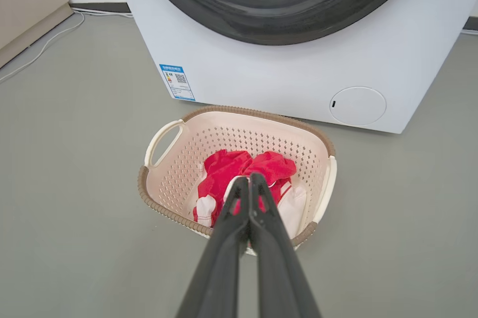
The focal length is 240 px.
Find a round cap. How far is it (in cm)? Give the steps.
Location: (357, 107)
Endpoints: (330, 103), (385, 109)
Span in pixels = √((385 − 330)² + (109 − 103)²) = 55 px
Real span ≈ 11.3 cm
Depth = focal length × real span ÷ span in pixels = 240 × 11.3 ÷ 55 = 49.3 cm
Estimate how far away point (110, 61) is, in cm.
92.7
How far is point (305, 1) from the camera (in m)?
0.377
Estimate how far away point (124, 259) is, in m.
0.464
